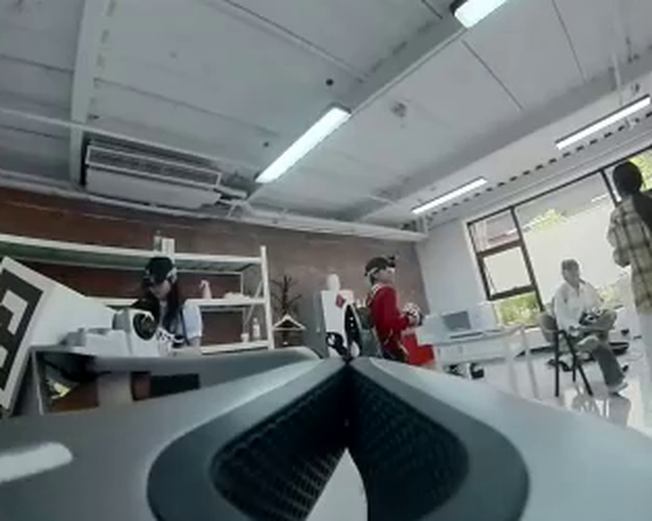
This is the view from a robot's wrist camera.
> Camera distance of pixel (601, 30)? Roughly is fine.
It's roughly 161 cm from the lens.
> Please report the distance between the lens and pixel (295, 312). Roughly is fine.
Somewhere near 415 cm.
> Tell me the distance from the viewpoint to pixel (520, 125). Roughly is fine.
The camera is 293 cm from pixel (520, 125).
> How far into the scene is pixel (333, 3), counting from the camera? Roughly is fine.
Its depth is about 153 cm.
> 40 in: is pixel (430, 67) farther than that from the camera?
yes
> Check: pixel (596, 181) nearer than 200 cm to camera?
no
